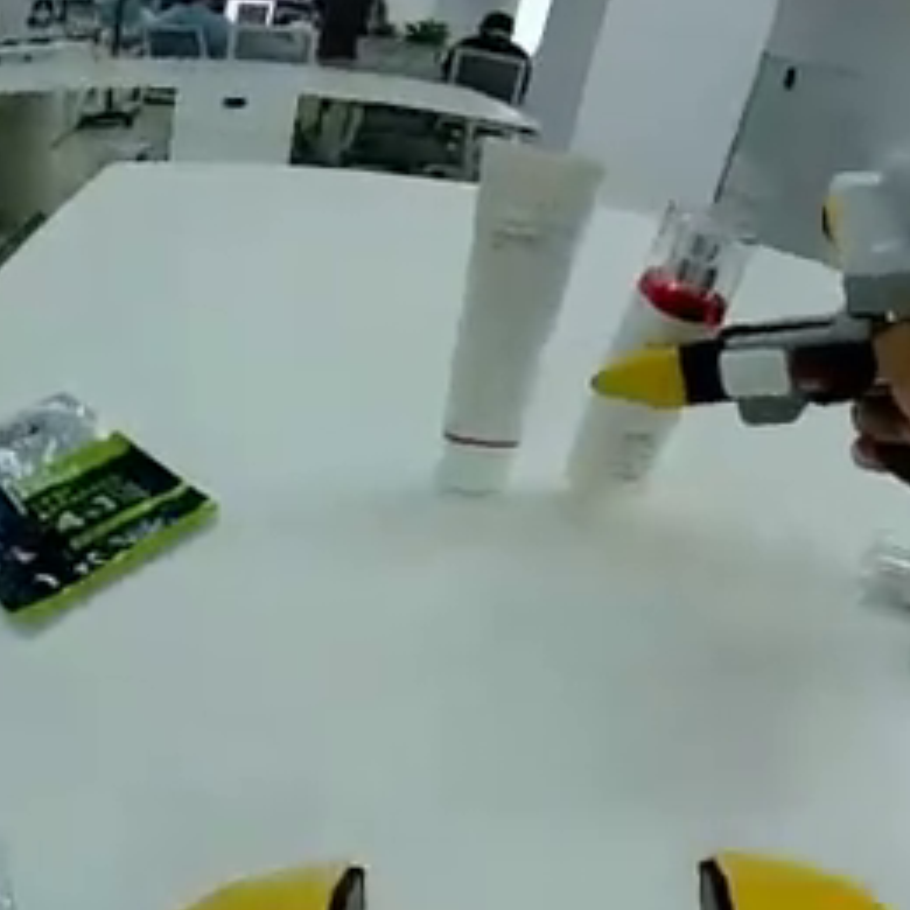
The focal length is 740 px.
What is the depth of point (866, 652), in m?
0.37
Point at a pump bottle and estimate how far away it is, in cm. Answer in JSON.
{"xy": [645, 330], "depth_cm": 33.9}
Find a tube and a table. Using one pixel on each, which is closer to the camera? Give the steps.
Tube: at (519, 313), depth ~ 34.3 cm
Table: at (418, 694), depth ~ 28.5 cm
Comparison: 28.5 < 34.3
Answer: table
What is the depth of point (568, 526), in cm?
39.8
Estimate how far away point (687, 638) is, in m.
0.35
